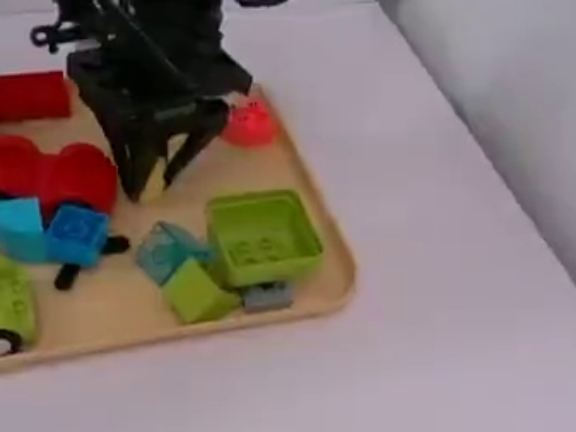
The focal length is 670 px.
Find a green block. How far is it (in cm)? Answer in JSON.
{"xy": [193, 294], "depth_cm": 41.2}
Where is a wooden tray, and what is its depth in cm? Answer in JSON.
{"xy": [113, 309], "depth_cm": 42.6}
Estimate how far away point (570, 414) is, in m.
0.422
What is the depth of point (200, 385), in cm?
40.4
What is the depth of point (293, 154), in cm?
53.6
